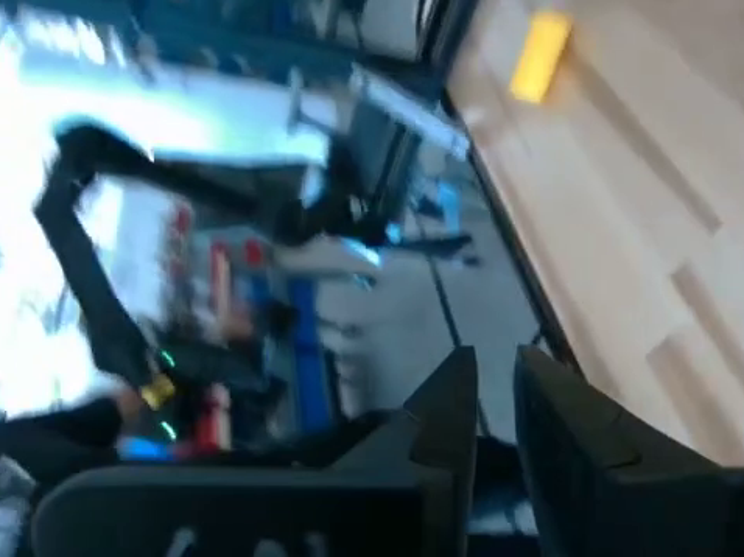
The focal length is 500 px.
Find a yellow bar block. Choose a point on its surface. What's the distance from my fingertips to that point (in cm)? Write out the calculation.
Where the fingertips would meet: at (492, 370), depth: about 10.9 cm
Yellow bar block: at (550, 33), depth: about 36.9 cm
Forward = object depth - fingertip depth = 36.9 - 10.9 = 26.0 cm
Right of the fingertips: about 6.8 cm
Down from the fingertips: about -20.5 cm
Total distance = sqrt(forward^2 + right^2 + down^2) = sqrt(26.0^2 + 6.8^2 + (-20.5)^2) = 33.8 cm
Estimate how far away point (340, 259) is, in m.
3.322
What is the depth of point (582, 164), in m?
0.365
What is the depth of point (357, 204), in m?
0.723
